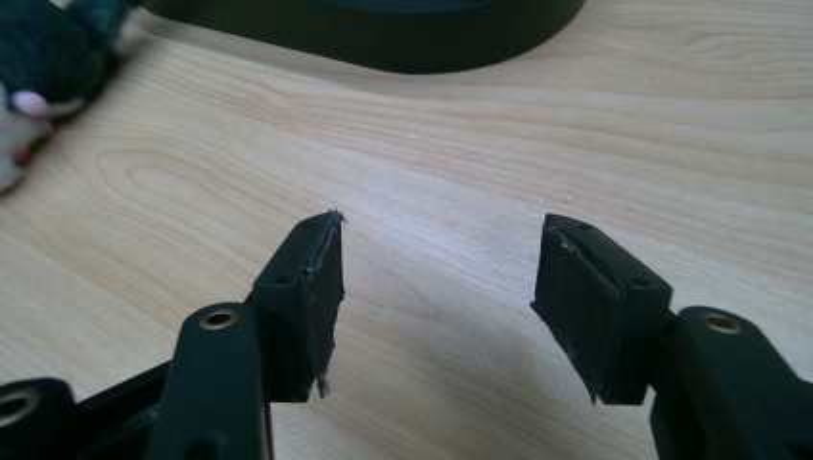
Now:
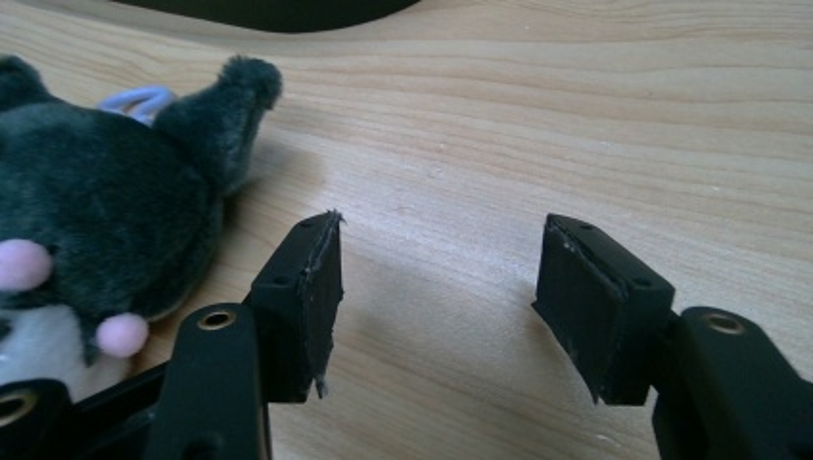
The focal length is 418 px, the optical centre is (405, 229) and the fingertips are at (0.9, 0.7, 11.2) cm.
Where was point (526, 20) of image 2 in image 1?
[643, 72]
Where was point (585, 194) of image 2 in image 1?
[711, 252]
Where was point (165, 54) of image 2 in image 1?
[288, 89]
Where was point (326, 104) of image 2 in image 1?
[450, 147]
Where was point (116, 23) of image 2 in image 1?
[239, 57]
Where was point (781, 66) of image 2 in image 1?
out of view
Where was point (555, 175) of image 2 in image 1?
[683, 233]
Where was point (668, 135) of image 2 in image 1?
[802, 199]
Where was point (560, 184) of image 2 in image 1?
[687, 242]
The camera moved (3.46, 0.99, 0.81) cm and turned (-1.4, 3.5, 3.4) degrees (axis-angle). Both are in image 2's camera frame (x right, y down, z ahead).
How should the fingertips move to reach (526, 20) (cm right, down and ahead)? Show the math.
In image 1: (643, 72)
Lens distortion: small
Corrected for the turn = (643, 72) rotated by (1.4, -3.5, -3.4) degrees = (603, 53)
Disparity in x = 603 - 526 = 77 px
Pixels from centre = 603 - 405 = 198 px
Depth = (focal length · move right - pixels from centre · move ahead) / disparity = (418 · 3.46 - 198 · 0.81) / 77 = (1446.28 - 160.38) / 77 = 1285.9 / 77 = 16.7 cm
Right of the camera = (x - centre x) · depth / focal length = (526 - 405) · 16.7 / 418 = 4.8 cm
Down from the camera = (y - centre y) · depth / focal length = (20 - 229) · 16.7 / 418 = -8.3 cm
From the fingertips = (right, down, depth) - fingertips = (4.8, -8.3, 16.7) - (0.9, 0.7, 11.2) = (3.9, -9.0, 5.5) cm
Between the fingers? no
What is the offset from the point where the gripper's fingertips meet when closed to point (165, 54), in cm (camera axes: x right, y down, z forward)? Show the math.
In image 1: (288, 89)
Lens distortion: small
Corrected for the turn = (288, 89) rotated by (1.4, -3.5, -3.4) degrees = (250, 83)
Disparity in x = 250 - 165 = 85 px
Pixels from centre = 250 - 405 = -155 px
Depth = (focal length · move right - pixels from centre · move ahead) / disparity = (418 · 3.46 - (-155) · 0.81) / 85 = (1446.28 - (-125.55)) / 85 = 1571.83 / 85 = 18.5 cm
Right of the camera ≈ -10.7 cm
Down from the camera ≈ -7.9 cm
From the fingertips = (right, down, depth) - fingertips = (-10.7, -7.9, 18.5) - (0.9, 0.7, 11.2) = (-11.6, -8.6, 7.3) cm
Between the fingers? no
